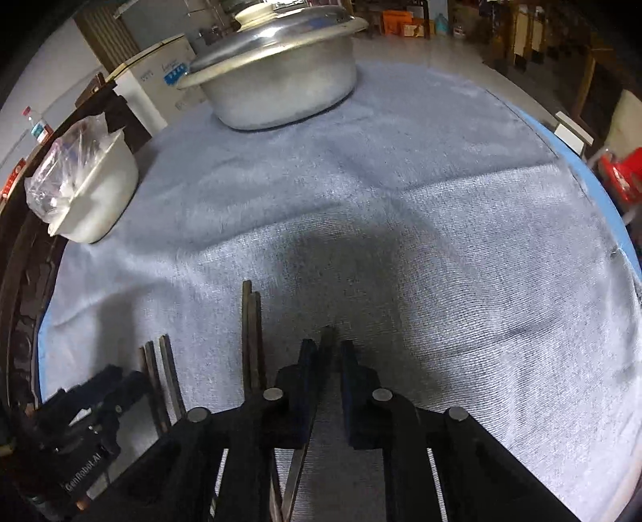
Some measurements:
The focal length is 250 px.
Operator: Tell me if point [461, 262] is nearer to the camera than 5.2 cm. Reply YES or NO.
Robot: NO
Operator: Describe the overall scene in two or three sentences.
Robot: A round table covered with a grey cloth stands in an indoor room, with a lidded metal pot at its far edge and a white bowl holding a clear plastic bag on the left. Black gripper parts and several thin, stick-like pieces appear at the bottom of the view. Furniture, a tiled floor and assorted items are visible in the background.
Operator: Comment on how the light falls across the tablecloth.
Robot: Uneven, with bright areas and soft shadows.
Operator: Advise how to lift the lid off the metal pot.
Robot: Grip the knob on top and lift straight up.
Operator: Estimate depth: the point located at [328, 333].
Robot: Around 12.6 cm.
Operator: What's the distance from my viewpoint to point [126, 280]?
Robot: Approximately 17.9 cm.
